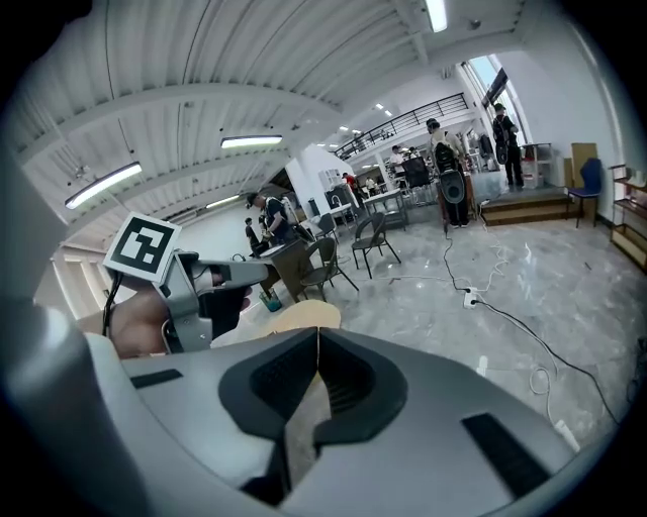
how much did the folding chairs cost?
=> can't tell from the photo
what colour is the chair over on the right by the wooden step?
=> dark blue
I need to know which is nearer the camera, the point at column 225, row 251 or the spot at column 304, row 314.
=> spot at column 304, row 314
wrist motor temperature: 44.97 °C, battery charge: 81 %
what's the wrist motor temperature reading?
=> 44.97 °C
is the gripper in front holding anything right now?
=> no, its jaws don't seem to be holding anything.
How far away from the viewer does the point at column 290, row 121 sit, in cm?
=> 246
